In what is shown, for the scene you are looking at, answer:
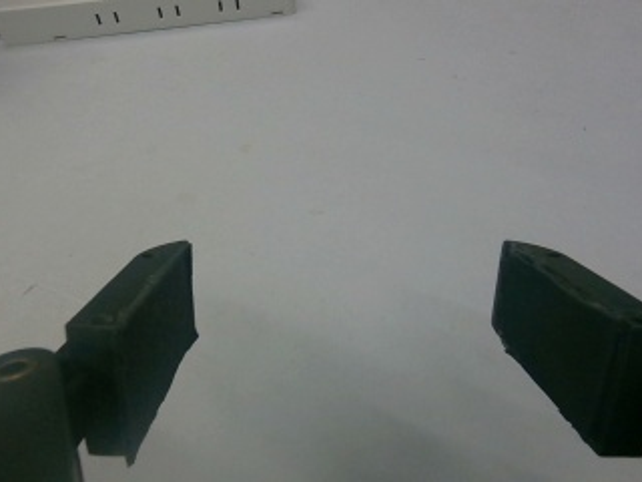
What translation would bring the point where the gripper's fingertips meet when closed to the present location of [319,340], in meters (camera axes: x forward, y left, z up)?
(0.030, 0.005, -0.026)

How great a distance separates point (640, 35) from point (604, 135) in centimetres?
13.3

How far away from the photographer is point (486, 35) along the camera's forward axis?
0.301 m

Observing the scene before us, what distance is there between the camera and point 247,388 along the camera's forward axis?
13.2 centimetres

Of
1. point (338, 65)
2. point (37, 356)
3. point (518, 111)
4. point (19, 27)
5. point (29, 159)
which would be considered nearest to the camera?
point (37, 356)

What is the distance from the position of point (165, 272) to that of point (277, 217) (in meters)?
0.103

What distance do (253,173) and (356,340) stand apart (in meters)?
0.097

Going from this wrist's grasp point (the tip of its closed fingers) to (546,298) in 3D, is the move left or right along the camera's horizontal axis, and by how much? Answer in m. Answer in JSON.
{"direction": "right", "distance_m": 0.037}

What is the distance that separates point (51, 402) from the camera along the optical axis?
0.053 metres

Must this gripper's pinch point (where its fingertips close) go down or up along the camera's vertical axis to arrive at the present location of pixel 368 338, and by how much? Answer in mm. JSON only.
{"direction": "down", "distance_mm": 25}

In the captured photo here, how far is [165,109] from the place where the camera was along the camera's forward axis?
9.53 inches

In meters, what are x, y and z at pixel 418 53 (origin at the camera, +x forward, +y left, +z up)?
(0.285, -0.063, 0.122)

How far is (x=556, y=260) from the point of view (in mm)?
87

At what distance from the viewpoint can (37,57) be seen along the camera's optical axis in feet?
0.964

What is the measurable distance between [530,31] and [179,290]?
31.7cm

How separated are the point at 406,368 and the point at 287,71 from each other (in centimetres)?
20.3

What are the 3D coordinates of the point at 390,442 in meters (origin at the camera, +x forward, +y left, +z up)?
(0.121, -0.019, -0.056)

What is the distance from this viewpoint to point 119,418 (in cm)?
6.4

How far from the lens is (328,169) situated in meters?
0.204

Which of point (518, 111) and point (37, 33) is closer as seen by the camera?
point (518, 111)

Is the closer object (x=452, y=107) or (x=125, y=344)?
(x=125, y=344)

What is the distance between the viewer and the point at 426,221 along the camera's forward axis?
0.180 meters

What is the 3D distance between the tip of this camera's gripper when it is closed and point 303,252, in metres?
0.058

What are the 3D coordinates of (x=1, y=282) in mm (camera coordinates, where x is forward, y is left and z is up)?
(160, 122, -16)

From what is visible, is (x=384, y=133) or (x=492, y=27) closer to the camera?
(x=384, y=133)

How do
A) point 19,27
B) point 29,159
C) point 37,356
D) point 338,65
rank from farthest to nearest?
point 19,27 → point 338,65 → point 29,159 → point 37,356

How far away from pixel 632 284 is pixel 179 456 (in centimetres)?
16.1
